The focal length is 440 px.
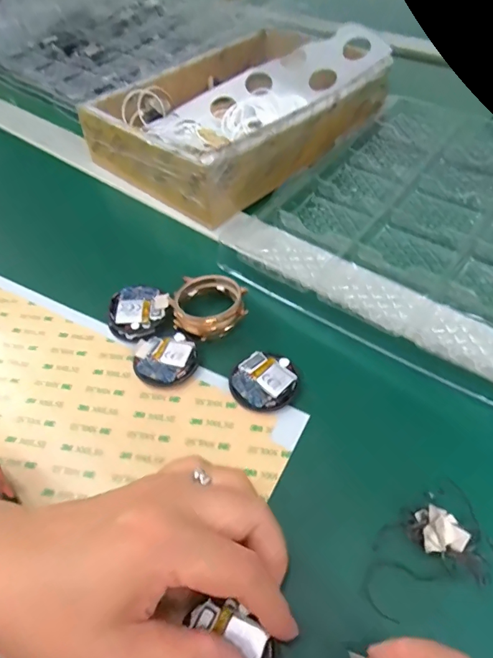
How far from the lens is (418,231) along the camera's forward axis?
0.366 meters

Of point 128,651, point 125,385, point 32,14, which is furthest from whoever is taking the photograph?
point 32,14

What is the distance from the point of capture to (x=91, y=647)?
157 millimetres

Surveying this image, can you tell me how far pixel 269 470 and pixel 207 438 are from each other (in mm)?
40

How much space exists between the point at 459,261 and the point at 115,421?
0.906ft

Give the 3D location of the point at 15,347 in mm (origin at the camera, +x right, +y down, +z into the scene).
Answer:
(-161, 13, 306)

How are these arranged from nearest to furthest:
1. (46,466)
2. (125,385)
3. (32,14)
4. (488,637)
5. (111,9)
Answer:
(488,637) → (46,466) → (125,385) → (32,14) → (111,9)

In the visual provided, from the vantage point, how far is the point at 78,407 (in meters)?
0.274

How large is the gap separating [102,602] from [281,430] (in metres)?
0.127

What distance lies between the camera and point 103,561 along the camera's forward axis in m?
0.161

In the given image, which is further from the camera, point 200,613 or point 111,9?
point 111,9

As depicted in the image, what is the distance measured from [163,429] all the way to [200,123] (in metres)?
0.325

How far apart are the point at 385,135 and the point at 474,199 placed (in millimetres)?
125

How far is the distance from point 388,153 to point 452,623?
39.5cm

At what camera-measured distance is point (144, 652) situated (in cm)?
16.4

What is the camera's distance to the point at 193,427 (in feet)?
0.855

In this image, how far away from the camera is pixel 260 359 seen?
0.923 ft

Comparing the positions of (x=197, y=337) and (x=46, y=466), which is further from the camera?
(x=197, y=337)

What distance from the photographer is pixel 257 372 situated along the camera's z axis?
0.275 metres

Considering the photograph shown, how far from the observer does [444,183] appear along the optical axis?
0.407 m

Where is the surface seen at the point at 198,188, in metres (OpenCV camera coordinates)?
(-0.039, -0.112, 0.352)

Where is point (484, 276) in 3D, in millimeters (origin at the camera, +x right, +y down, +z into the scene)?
(177, -39, 328)

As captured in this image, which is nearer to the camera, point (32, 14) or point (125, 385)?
point (125, 385)
